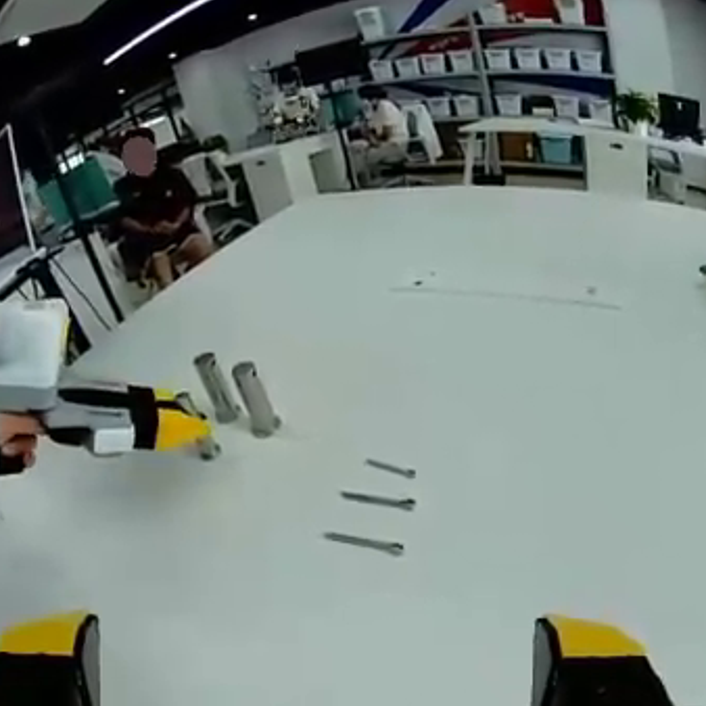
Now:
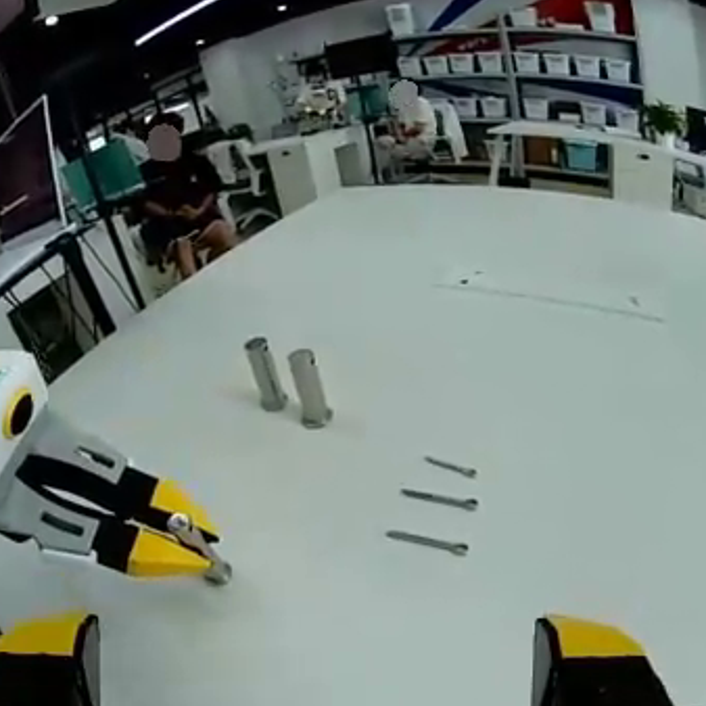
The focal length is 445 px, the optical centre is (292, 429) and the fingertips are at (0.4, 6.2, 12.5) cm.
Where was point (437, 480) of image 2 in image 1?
[375, 482]
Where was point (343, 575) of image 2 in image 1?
[281, 577]
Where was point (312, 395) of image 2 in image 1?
[258, 406]
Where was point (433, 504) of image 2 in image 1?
[370, 505]
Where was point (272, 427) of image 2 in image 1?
[224, 437]
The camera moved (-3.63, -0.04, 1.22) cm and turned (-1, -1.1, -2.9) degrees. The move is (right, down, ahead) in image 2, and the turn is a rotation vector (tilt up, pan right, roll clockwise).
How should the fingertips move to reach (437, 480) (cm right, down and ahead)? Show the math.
Same point in image 1: (375, 482)
Lens distortion: too large to triangulate
Depth ≈ 29.3 cm
Right of the camera ≈ 10.0 cm
Down from the camera ≈ 3.6 cm
From the fingertips = (right, down, depth) - fingertips = (10.0, 3.6, 29.3) - (0.4, 6.2, 12.5) = (9.6, -2.6, 16.8) cm
Between the fingers? no
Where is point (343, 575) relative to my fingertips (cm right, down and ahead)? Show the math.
Same point in image 1: (281, 577)
Lens distortion: small
Corrected for the turn = (281, 577) rotated by (1, 1.1, 2.9) degrees = (282, 568)
Parallax in x = 282 - 343 = -61 px
Pixels from centre = 282 - 292 = -10 px
Depth = (focal length × move right - pixels from centre × move ahead) / parallax = (445 × (-3.63) - (-10) × 1.22) / (-61) = (-1615.35 - (-12.2)) / (-61) = -1603.15 / (-61) = 26.3 cm
Right of the camera ≈ 3.2 cm
Down from the camera ≈ 9.1 cm
From the fingertips = (right, down, depth) - fingertips = (3.2, 9.1, 26.3) - (0.4, 6.2, 12.5) = (2.8, 2.9, 13.8) cm
Between the fingers? no
